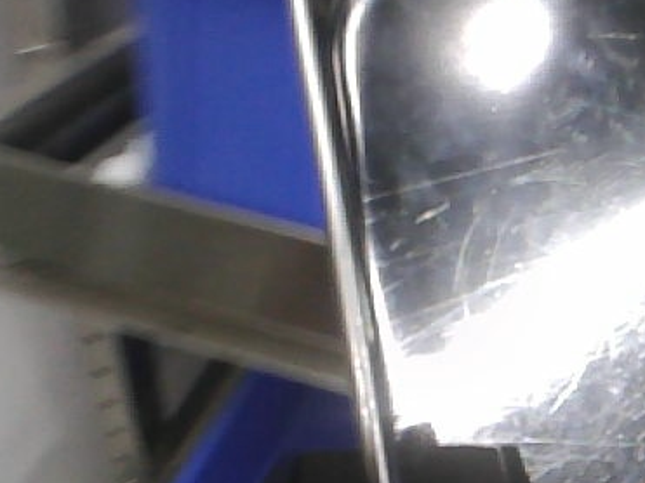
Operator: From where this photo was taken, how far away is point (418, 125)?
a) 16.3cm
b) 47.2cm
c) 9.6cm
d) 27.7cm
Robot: a
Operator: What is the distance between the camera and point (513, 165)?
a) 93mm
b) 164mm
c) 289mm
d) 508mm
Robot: b
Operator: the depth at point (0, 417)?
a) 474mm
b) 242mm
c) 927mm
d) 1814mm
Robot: c
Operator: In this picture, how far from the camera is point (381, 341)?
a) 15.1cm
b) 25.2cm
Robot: a
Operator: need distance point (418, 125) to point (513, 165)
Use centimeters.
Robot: 2.0cm
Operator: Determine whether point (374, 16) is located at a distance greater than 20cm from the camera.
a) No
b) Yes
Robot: a
